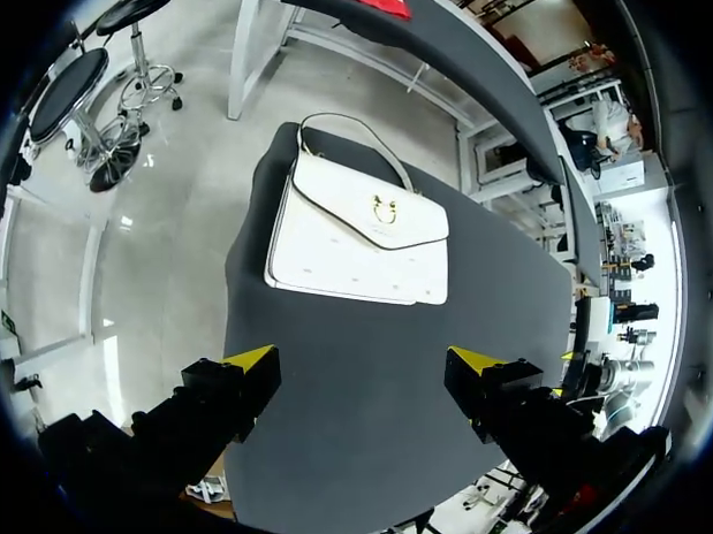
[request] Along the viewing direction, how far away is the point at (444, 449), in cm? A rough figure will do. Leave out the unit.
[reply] 35
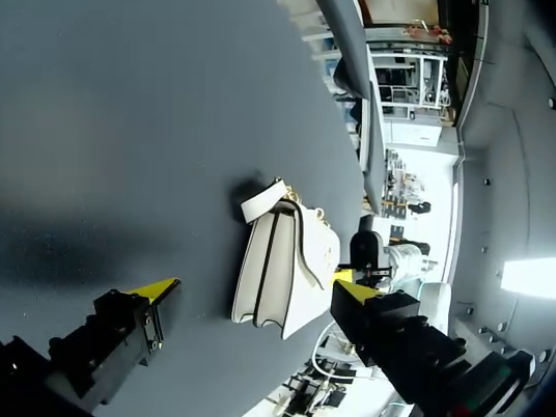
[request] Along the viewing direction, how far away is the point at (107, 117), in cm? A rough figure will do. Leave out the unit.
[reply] 9
